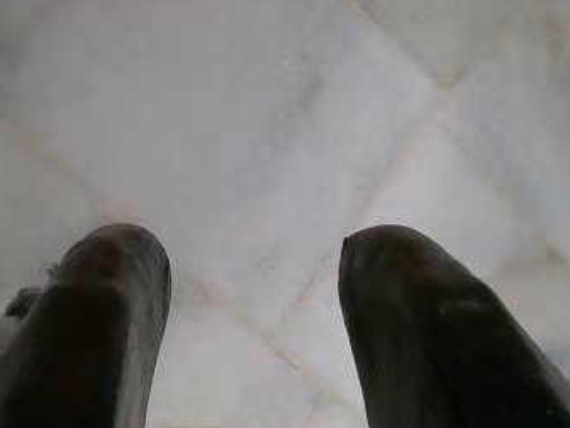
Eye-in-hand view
In this image, the depth of the point at <216, 321> is roughly 0.638 metres.
Comparing how far the point at <431, 316> and the point at <240, 372> are from the camera, the nearer is the point at <431, 316>.
The point at <297, 311> has a depth from the camera of 0.653 metres.
